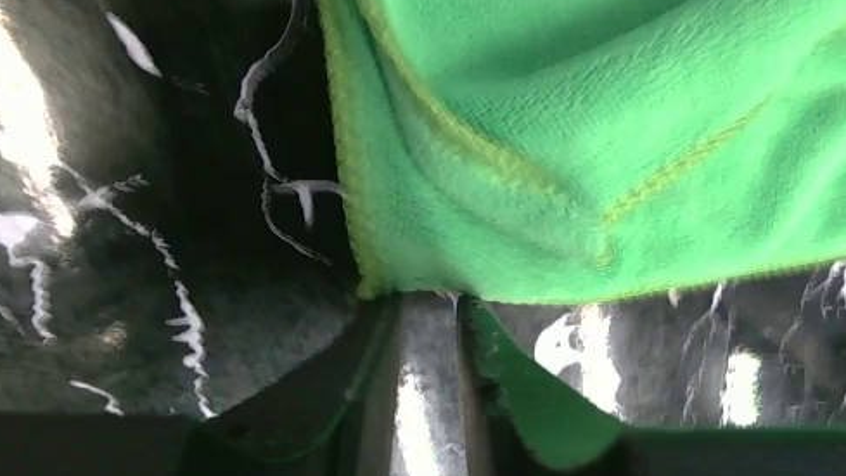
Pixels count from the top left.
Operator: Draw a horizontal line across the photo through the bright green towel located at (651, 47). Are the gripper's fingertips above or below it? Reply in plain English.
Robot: In the photo, the gripper's fingertips are below the bright green towel located at (651, 47).
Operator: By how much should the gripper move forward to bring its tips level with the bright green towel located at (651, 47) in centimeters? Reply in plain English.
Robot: 1.8 cm from the fingertips.
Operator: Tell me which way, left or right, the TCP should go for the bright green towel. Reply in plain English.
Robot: For the bright green towel, it's right.
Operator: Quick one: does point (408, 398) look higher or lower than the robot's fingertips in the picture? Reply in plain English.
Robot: In the picture, point (408, 398) appears lower than the robot's fingertips.
